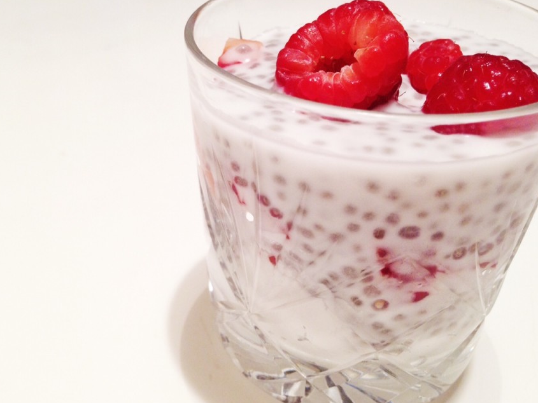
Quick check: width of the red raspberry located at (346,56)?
19 mm or so.

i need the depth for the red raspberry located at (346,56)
Estimated at 186 mm.

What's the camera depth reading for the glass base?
The glass base sits about 192 mm away.

